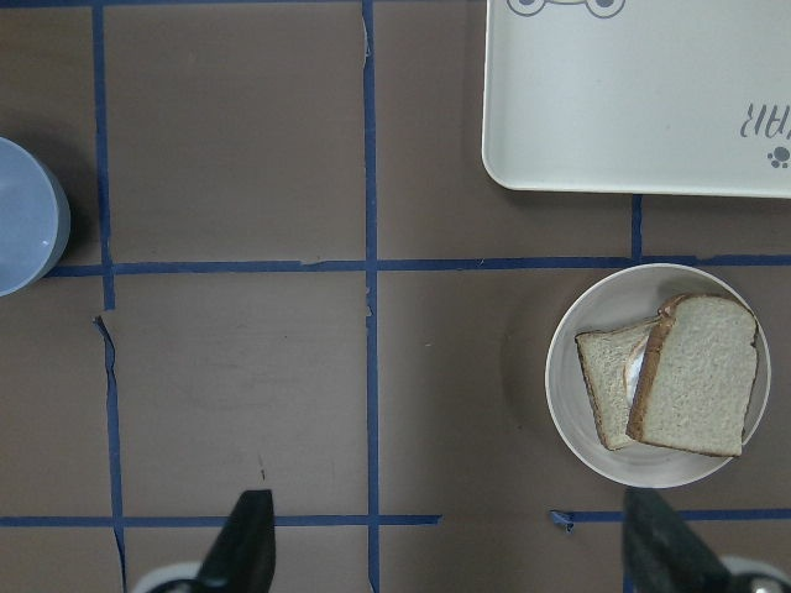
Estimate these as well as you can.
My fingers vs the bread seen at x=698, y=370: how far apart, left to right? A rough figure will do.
right by 9 inches
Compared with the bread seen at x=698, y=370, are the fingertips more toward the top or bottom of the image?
bottom
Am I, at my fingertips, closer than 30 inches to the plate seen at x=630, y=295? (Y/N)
Y
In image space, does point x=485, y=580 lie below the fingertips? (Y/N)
Y
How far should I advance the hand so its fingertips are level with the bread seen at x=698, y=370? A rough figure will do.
12 inches
